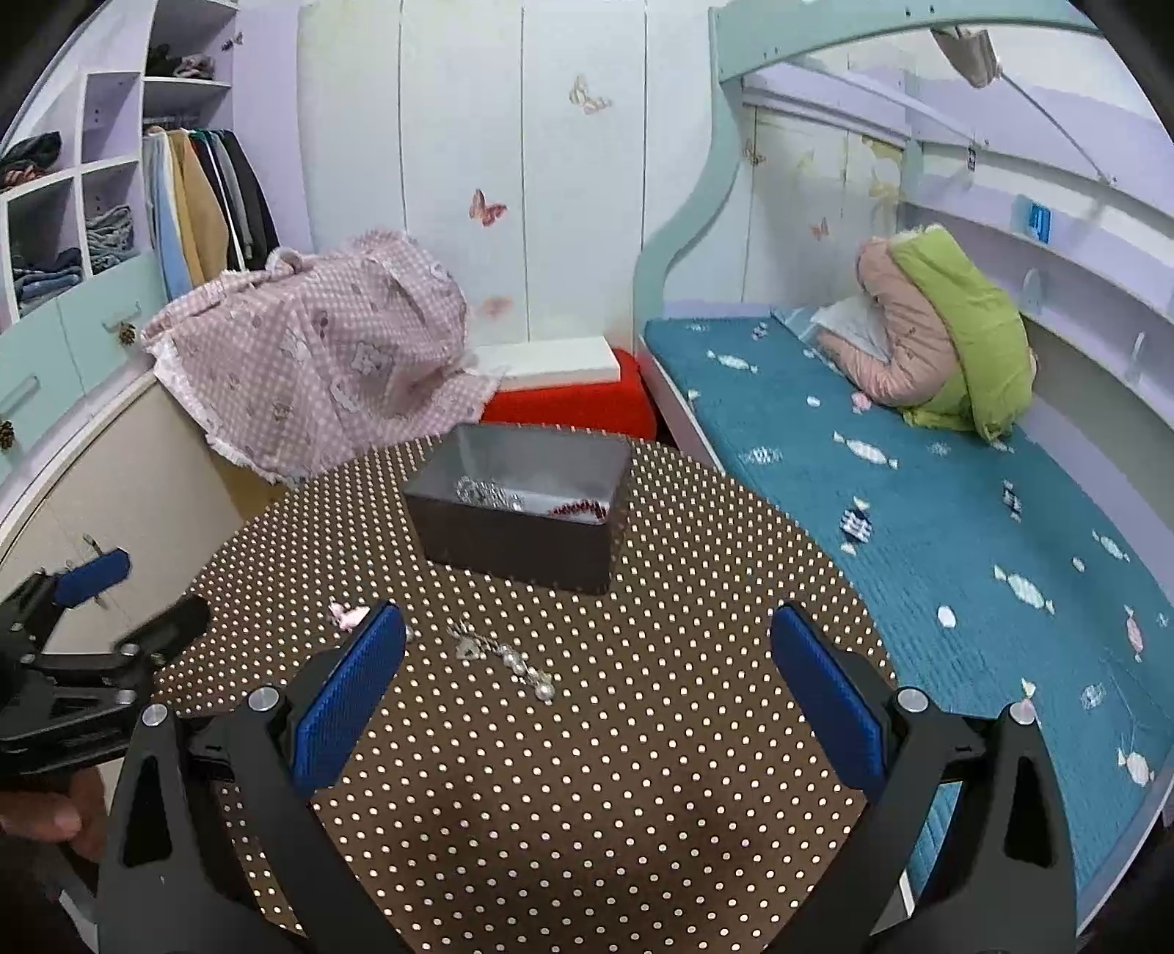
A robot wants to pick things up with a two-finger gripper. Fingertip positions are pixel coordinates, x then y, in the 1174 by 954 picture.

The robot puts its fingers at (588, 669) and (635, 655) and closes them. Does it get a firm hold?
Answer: No

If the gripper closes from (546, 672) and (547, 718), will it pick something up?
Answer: No

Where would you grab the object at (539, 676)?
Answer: [[515, 705], [575, 679]]

